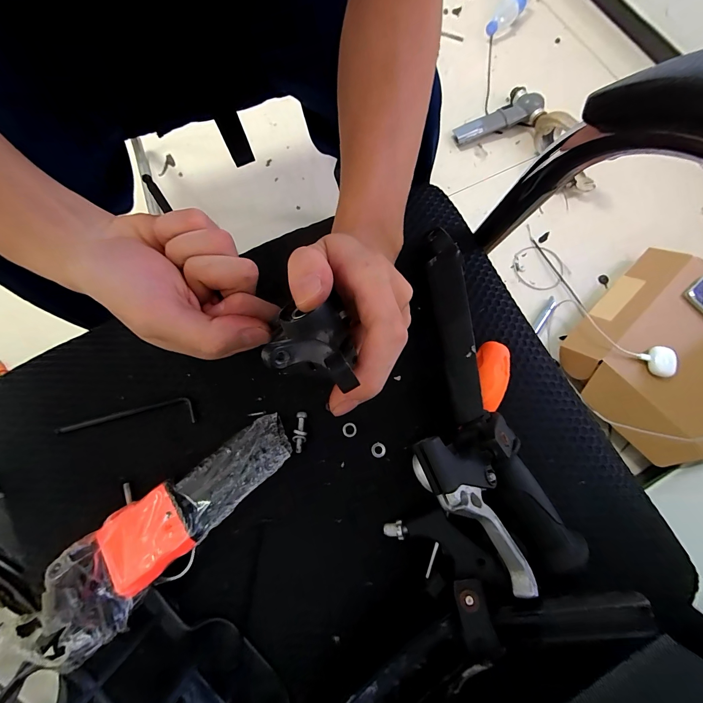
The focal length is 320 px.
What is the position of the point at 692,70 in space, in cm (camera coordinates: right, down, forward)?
(14.1, -11.6, 13.0)

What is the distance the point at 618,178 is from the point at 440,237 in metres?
0.99

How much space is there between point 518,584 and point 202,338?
231 millimetres

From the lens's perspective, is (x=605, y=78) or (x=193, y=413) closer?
(x=193, y=413)

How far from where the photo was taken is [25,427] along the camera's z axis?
0.28 metres

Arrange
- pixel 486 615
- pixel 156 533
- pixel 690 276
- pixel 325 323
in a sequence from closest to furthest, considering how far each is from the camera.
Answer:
pixel 325 323
pixel 486 615
pixel 156 533
pixel 690 276

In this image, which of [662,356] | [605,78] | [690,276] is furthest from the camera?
[605,78]

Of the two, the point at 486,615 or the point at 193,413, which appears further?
the point at 193,413

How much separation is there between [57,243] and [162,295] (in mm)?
84

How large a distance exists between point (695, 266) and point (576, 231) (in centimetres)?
25.4

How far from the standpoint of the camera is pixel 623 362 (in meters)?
0.65

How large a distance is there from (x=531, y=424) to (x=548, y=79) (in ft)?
4.02

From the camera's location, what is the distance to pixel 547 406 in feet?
0.91

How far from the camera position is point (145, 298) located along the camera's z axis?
0.524ft

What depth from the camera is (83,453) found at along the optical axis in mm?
269

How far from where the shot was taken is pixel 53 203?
0.20 m

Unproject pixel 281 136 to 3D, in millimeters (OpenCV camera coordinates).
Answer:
(-200, -615, 915)

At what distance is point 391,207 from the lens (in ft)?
0.76

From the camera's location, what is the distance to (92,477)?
26.5 centimetres

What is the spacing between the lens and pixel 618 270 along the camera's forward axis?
0.79m

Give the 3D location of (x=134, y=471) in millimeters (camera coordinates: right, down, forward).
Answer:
(-177, 98, 269)

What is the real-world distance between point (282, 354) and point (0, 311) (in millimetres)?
1058

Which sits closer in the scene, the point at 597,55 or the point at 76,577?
the point at 76,577
